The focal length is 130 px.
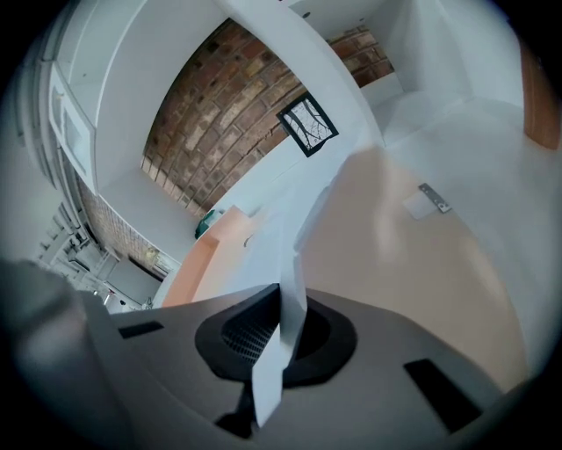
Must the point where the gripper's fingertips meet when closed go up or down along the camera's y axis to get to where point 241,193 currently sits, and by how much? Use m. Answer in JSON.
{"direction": "up", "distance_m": 0.161}

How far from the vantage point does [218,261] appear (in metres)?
0.31

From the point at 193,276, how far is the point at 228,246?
133mm

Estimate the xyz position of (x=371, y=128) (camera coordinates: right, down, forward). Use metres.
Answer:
(0.133, -0.139, 0.153)

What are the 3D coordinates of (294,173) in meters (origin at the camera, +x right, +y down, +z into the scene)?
(0.037, -0.137, 0.366)

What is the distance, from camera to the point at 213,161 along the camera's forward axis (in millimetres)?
495

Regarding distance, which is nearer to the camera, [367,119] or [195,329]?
[195,329]

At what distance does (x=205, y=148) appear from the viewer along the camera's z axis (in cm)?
46.2

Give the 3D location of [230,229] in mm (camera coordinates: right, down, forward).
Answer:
(-139, 22, 349)

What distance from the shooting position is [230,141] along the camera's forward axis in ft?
1.46

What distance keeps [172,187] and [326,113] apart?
0.77 m

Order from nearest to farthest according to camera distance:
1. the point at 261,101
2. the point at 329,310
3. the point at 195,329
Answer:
the point at 195,329 < the point at 329,310 < the point at 261,101

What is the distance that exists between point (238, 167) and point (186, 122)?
0.29m

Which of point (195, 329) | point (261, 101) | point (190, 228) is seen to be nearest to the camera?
point (195, 329)

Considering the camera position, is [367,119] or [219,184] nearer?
[367,119]

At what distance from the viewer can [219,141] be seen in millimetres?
443

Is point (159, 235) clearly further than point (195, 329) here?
Yes

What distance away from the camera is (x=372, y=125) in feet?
0.48

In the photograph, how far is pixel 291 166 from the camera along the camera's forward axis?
41.0 cm

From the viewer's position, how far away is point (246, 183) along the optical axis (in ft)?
1.54

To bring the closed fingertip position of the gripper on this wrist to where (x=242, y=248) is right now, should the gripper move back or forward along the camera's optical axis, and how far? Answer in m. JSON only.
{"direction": "forward", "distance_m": 0.157}

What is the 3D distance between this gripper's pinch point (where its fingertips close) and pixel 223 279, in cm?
17.4

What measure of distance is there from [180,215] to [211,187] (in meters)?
0.20

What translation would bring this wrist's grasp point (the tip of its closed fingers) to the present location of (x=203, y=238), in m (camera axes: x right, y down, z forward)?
(-0.228, -0.003, 0.260)

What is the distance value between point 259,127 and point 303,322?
0.53 meters

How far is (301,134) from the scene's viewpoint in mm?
338

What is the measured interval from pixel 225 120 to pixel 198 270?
0.50m
